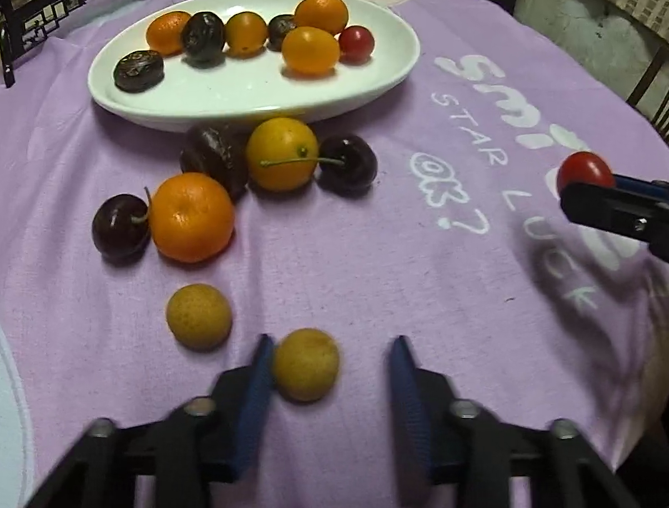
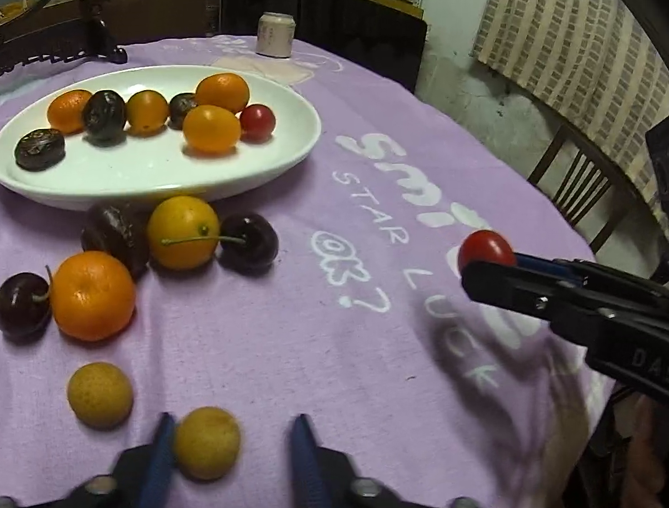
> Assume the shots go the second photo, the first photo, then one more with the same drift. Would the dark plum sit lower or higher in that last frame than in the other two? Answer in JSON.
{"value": "higher"}
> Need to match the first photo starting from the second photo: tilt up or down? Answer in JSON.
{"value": "down"}
